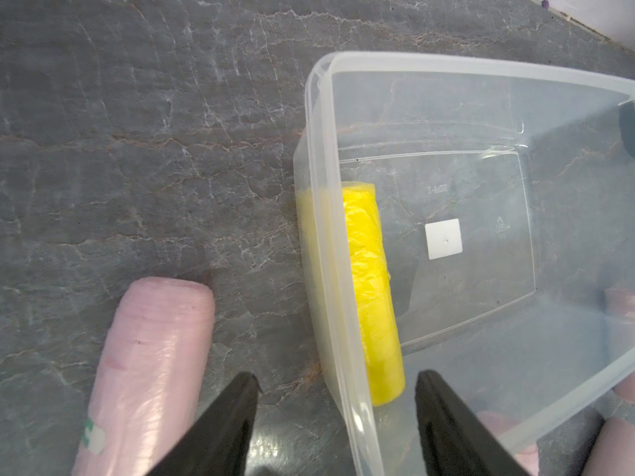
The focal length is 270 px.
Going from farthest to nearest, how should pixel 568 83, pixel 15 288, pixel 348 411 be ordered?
pixel 568 83, pixel 15 288, pixel 348 411

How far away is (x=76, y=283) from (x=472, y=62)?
246 millimetres

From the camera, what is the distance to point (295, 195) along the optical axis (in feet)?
0.655

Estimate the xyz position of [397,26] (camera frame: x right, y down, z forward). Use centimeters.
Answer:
(7.1, -17.6, 23.2)

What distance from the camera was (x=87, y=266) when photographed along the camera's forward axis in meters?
0.160

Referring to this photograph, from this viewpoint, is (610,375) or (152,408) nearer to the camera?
(152,408)

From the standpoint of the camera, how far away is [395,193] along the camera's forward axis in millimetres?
228

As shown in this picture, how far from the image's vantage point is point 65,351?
156mm

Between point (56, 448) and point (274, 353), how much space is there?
0.122 m

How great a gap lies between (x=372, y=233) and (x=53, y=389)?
19.7 centimetres

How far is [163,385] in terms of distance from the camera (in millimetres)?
130

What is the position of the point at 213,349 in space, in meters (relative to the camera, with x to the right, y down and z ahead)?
(-0.068, 0.068, 0.180)

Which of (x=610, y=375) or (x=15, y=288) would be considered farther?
(x=610, y=375)

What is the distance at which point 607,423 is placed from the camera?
31.8 centimetres

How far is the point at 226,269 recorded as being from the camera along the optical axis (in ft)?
0.602

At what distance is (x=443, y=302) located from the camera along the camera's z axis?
9.55 inches

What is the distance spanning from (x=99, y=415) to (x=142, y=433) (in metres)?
0.020

